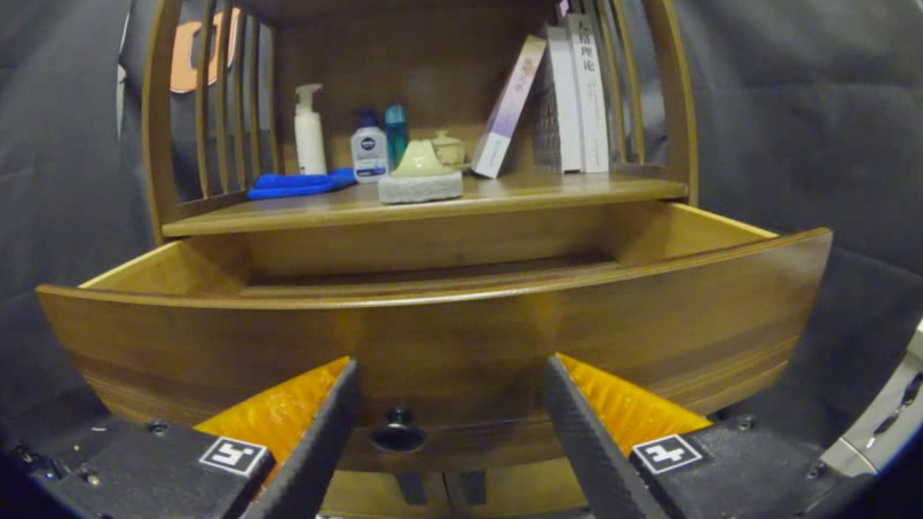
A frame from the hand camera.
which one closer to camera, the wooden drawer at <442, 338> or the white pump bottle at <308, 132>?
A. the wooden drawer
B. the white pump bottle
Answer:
A
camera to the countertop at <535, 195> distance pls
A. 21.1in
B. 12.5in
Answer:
B
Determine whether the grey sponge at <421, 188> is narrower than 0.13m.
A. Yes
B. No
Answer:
A
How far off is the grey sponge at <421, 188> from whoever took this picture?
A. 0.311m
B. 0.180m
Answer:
A
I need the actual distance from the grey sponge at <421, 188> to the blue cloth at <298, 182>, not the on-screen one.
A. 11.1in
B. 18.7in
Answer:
A
